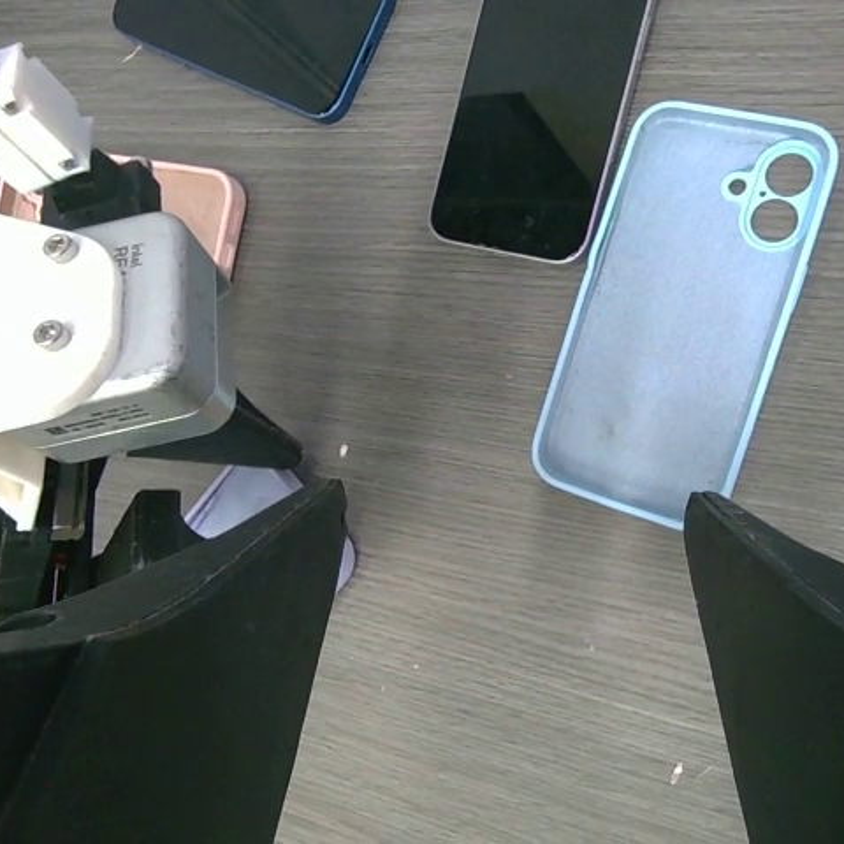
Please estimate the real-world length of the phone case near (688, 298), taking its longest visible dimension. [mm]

152

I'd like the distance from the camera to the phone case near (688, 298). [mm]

255

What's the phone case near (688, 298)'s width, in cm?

7.5

